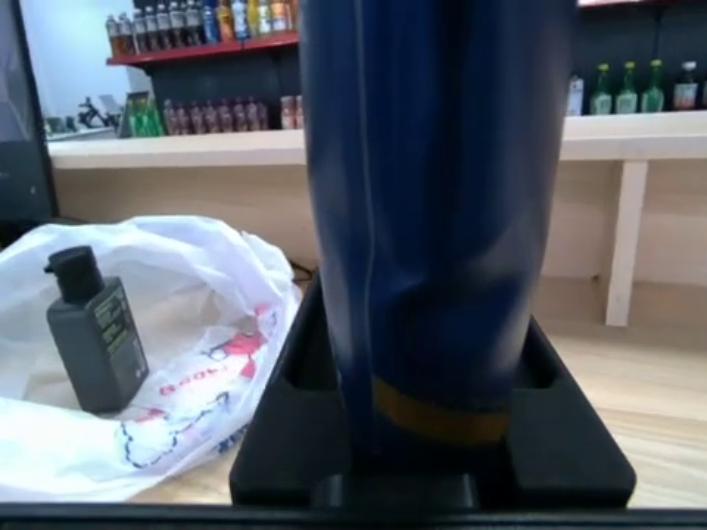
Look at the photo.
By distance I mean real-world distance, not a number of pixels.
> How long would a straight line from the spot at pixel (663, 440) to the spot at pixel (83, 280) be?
44.1 centimeters
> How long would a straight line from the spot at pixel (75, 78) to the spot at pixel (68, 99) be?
19.5 centimeters
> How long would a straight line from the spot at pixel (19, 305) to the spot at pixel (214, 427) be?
24.0 centimeters
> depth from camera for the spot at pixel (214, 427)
33.4 centimeters
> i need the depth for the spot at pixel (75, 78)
377.5 centimeters
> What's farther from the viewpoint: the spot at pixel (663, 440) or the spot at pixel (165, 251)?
The spot at pixel (165, 251)
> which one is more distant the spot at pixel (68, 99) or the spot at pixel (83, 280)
The spot at pixel (68, 99)
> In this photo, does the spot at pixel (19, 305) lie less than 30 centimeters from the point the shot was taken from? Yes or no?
No
